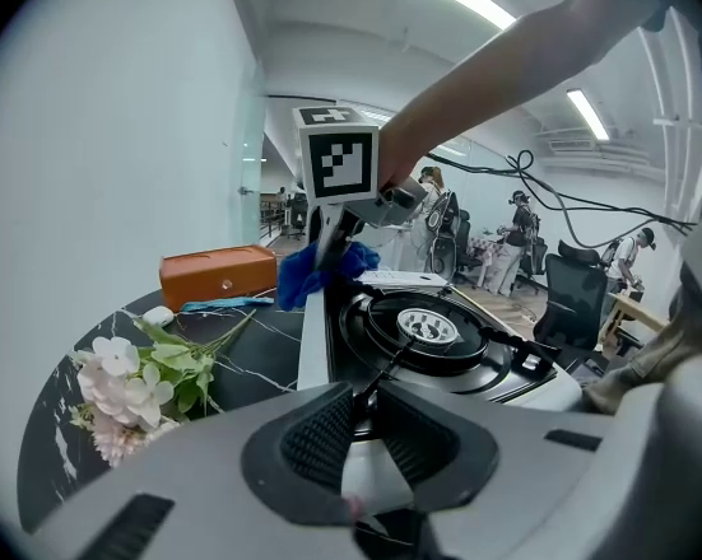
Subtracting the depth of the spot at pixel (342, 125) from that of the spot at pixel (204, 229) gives 3.7 feet.
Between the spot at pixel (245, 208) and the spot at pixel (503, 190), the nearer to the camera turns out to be the spot at pixel (245, 208).
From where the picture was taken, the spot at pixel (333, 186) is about 0.5 feet away.
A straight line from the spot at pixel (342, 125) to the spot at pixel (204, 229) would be 5.3 feet long.
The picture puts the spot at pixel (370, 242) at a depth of 8.6 feet.
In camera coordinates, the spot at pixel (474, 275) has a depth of 9.4 feet.
